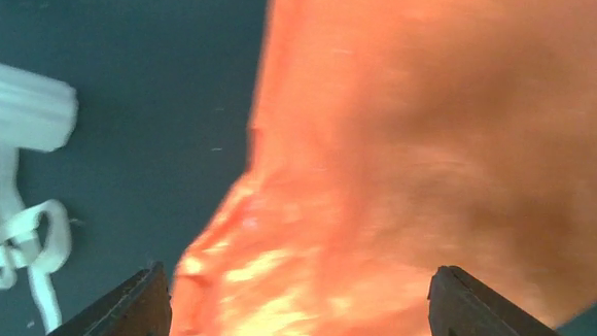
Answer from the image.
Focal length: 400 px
Gripper needs to go left or right to reach the crinkled orange paper seen at (437, 119)?
[1] left [2] right
[2]
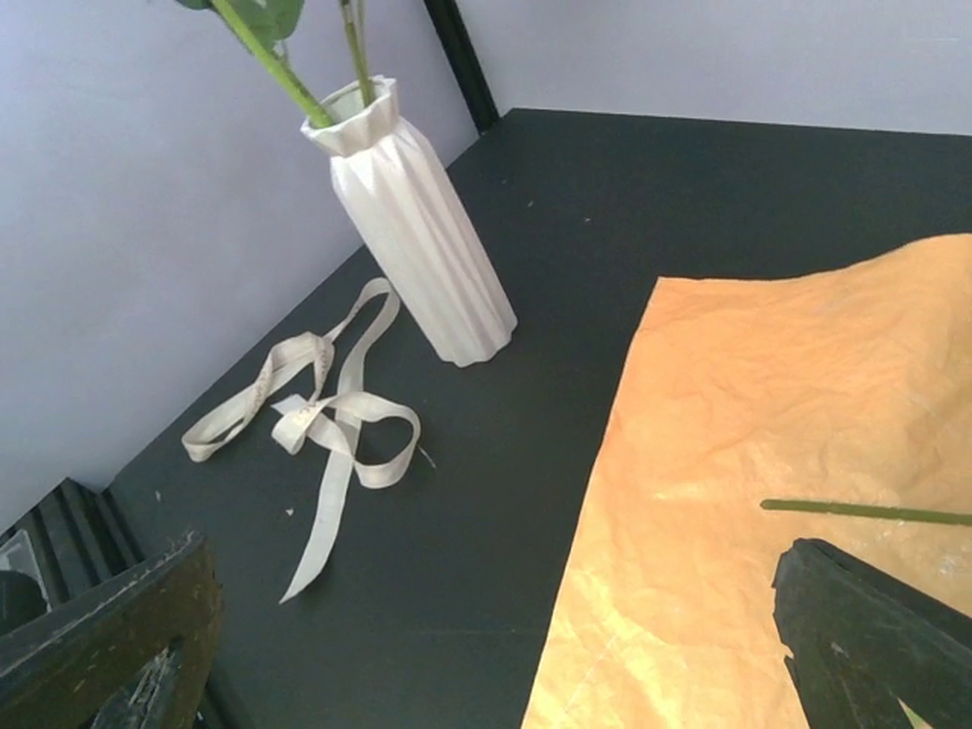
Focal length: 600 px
Gripper needs to go left or right to reach the stem seen at (271, 61)?
[1] right [2] left
[2]
